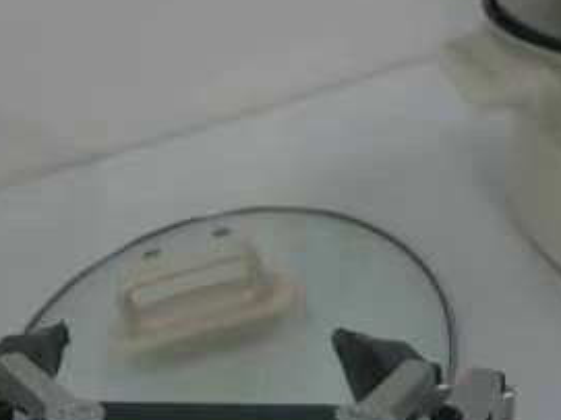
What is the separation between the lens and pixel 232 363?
0.409m

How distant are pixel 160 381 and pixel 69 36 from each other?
36.4 centimetres

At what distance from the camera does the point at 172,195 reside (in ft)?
1.918

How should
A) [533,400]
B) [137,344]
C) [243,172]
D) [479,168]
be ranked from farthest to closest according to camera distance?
1. [243,172]
2. [479,168]
3. [137,344]
4. [533,400]

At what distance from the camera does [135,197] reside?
0.596 meters

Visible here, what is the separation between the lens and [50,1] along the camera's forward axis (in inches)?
23.57

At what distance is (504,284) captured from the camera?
41.8cm

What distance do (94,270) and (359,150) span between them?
0.237 metres

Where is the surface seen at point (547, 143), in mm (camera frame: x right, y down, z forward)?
(135, -35, 373)

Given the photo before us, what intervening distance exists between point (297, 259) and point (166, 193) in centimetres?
16.8

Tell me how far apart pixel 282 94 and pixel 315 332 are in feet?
1.076

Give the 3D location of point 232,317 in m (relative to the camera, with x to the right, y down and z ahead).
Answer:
(-0.029, 0.061, 0.394)

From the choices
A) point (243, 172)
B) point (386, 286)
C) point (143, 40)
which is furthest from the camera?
point (143, 40)

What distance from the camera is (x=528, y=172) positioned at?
41.0 centimetres

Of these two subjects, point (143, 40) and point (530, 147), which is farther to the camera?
point (143, 40)

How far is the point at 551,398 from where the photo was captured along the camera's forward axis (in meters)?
0.351

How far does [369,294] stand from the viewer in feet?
1.418

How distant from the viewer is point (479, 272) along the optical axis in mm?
432

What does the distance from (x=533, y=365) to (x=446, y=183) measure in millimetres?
173

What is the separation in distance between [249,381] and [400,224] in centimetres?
16.0

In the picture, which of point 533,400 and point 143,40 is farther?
point 143,40

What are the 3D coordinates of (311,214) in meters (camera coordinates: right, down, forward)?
(0.021, 0.003, 0.515)

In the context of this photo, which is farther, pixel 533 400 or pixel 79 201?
pixel 79 201
